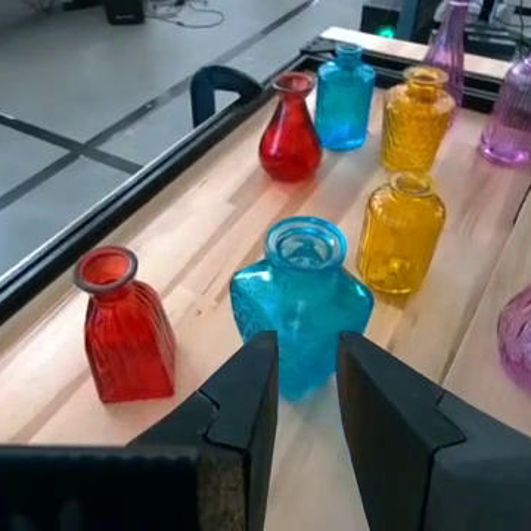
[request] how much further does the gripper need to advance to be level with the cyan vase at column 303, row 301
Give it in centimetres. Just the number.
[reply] 14.9
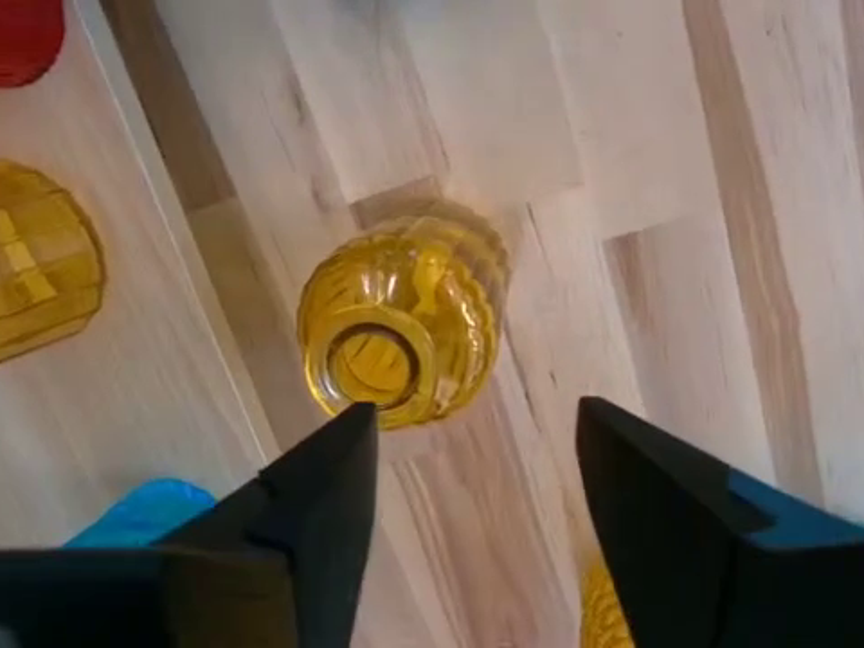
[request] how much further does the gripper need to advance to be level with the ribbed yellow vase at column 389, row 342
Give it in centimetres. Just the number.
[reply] 4.3
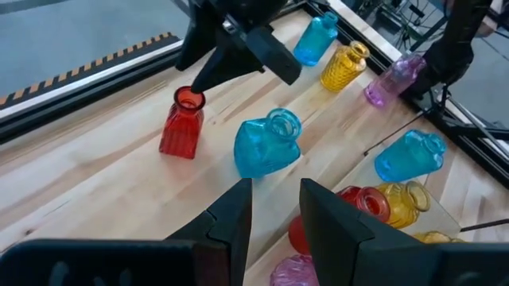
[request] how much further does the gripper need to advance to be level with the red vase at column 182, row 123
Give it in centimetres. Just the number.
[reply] 21.2
